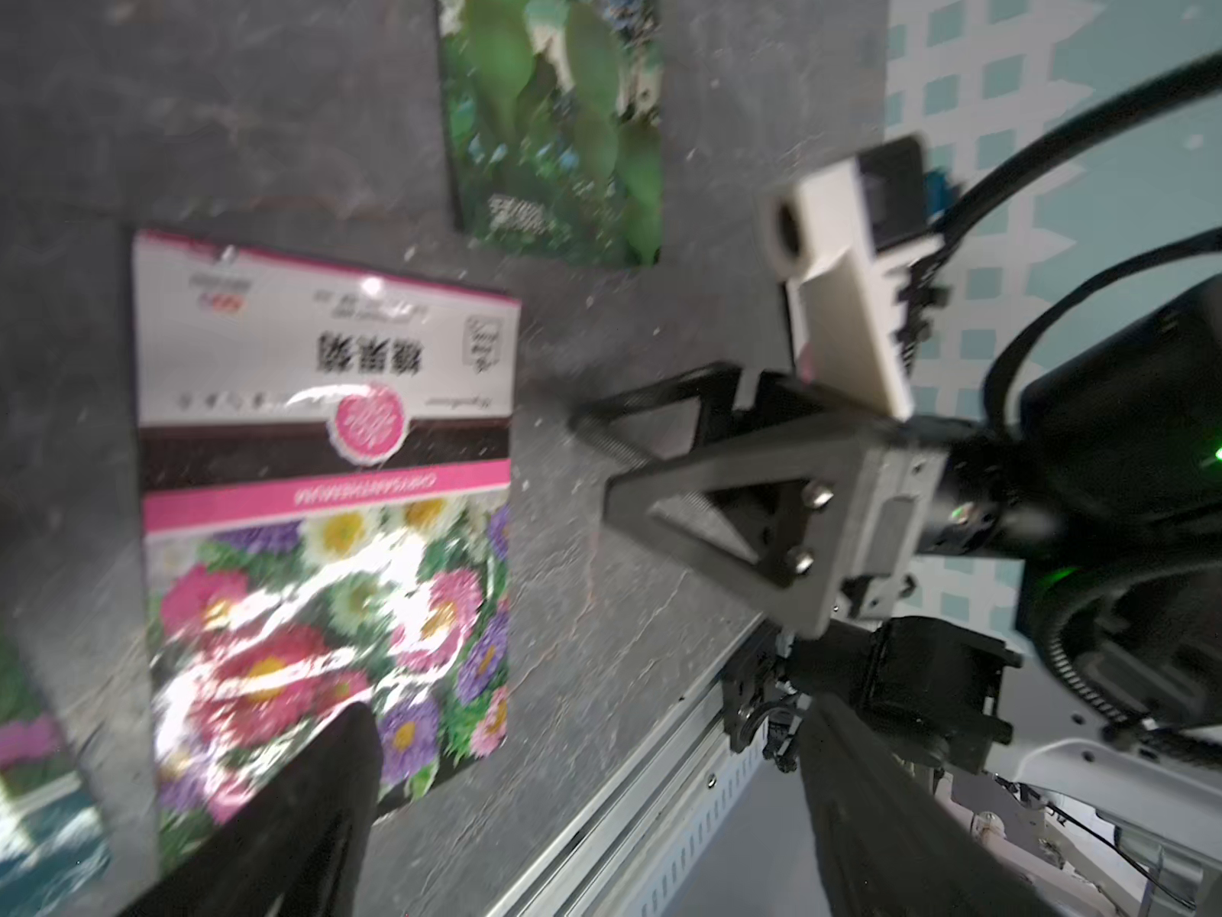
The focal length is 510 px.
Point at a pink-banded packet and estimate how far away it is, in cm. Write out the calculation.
Pixel: (328, 380)
Endpoints: (145, 549), (507, 537)
Apparent size = √((507 - 145)² + (549 - 537)²) = 362 px
Physical size ≈ 11.2 cm
Depth = focal length × physical size / apparent size = 510 × 11.2 / 362 = 15.8 cm
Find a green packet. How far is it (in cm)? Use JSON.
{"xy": [551, 68], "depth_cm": 20.6}
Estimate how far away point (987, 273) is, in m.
0.542
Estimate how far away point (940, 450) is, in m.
0.160
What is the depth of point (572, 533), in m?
0.241
